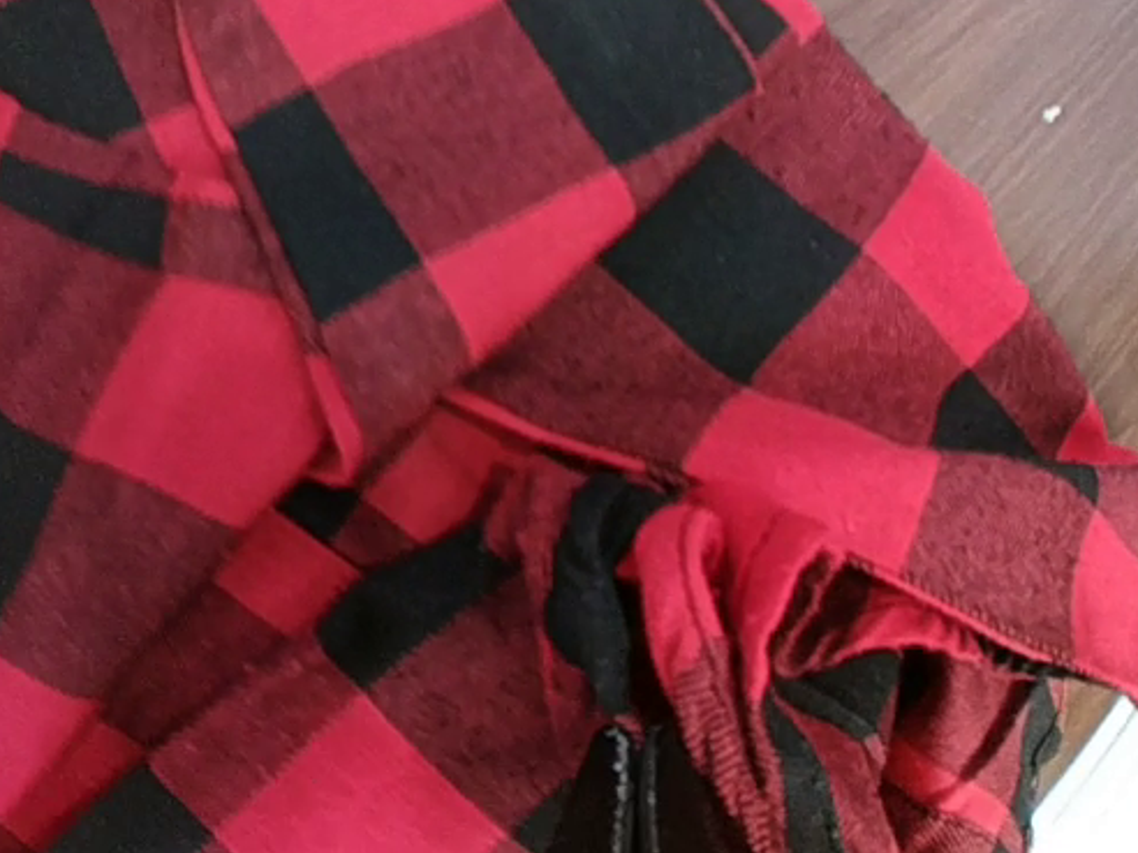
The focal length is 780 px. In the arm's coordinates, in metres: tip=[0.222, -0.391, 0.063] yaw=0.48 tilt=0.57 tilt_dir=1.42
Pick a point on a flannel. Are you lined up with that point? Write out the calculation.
Flannel: at (440, 345)
Going straight down, the gripper lands at: (569, 679)
Gap right in the picture ≈ -0.020 m
Gap up in the picture ≈ 0.055 m
Picture right, in the arm's axes = (cos(yaw), sin(yaw)) = (cos(0.48), sin(0.48)) = (0.887, 0.462)
Picture up, in the arm's axes = (-sin(yaw), cos(yaw)) = (-0.462, 0.887)
Move = gap right × picture right + gap up × picture up = -0.020 × (0.887, 0.462) + 0.055 × (-0.462, 0.887) = (-0.043, 0.040) m
Target = tip + move = (0.222, -0.391) + (-0.043, 0.040) = (0.179, -0.351) m
Length of the move = √((-0.043)² + 0.040²) = 0.059 m
Lined up (within 0.02 m)? 0.059 ≥ 0.02, so no
